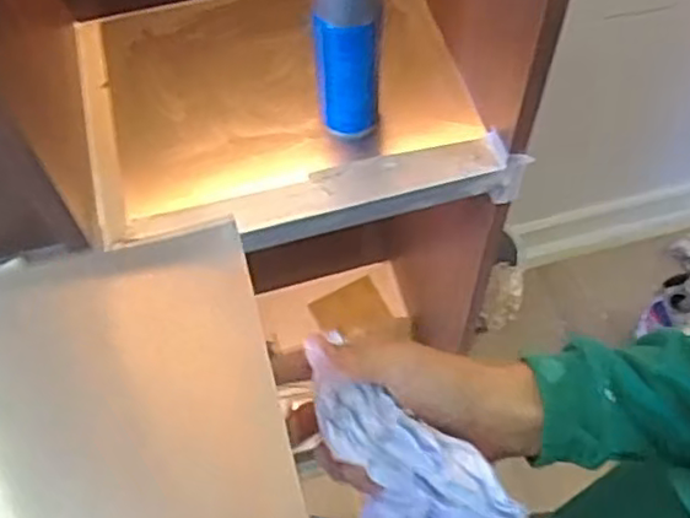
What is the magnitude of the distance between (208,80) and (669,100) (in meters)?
0.99

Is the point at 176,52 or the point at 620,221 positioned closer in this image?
the point at 176,52

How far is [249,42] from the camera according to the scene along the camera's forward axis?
2.781 feet

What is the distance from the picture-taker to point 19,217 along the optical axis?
3.775 feet

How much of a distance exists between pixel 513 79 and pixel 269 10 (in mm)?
290

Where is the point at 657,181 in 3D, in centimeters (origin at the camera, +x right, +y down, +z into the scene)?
(67.7, -17.4, 163.2)

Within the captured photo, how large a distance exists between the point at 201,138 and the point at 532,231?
38.75 inches

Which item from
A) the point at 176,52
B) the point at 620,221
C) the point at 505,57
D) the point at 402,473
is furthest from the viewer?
the point at 620,221

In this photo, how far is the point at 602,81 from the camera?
1.31 meters

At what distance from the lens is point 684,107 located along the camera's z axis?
58.28 inches

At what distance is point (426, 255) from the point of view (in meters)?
1.51

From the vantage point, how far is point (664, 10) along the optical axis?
1.19 metres

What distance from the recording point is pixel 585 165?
1500 millimetres

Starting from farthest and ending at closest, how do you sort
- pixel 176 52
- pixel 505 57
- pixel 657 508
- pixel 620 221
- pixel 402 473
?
pixel 620 221
pixel 176 52
pixel 505 57
pixel 402 473
pixel 657 508

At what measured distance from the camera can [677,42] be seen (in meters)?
1.29

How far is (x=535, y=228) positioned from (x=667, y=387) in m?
1.21

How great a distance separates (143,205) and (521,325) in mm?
1039

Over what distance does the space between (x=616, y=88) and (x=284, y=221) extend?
85.7 cm

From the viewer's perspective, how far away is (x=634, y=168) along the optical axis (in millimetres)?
1575

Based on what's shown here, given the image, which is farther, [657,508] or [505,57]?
[505,57]

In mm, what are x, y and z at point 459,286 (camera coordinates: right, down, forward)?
(230, 48, 1514)

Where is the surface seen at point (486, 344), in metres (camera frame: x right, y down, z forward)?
(0.288, 0.165, 1.552)

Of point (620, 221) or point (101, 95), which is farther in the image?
point (620, 221)
